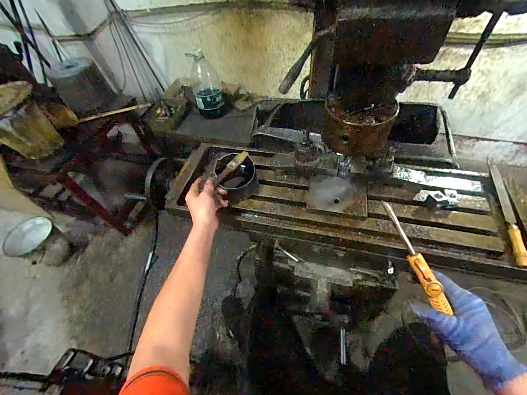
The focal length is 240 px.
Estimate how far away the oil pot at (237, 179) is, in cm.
57.4
